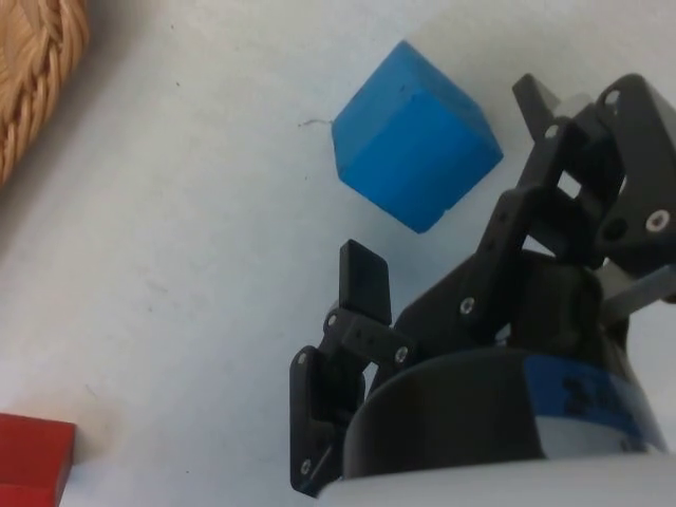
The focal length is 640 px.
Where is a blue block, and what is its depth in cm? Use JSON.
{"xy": [417, 148], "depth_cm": 25.3}
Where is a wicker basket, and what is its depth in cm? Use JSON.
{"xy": [32, 79], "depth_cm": 21.7}
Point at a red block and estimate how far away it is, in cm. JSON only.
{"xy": [32, 461], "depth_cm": 39.4}
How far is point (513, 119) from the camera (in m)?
0.304
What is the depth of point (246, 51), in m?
0.276
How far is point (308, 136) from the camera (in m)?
0.303
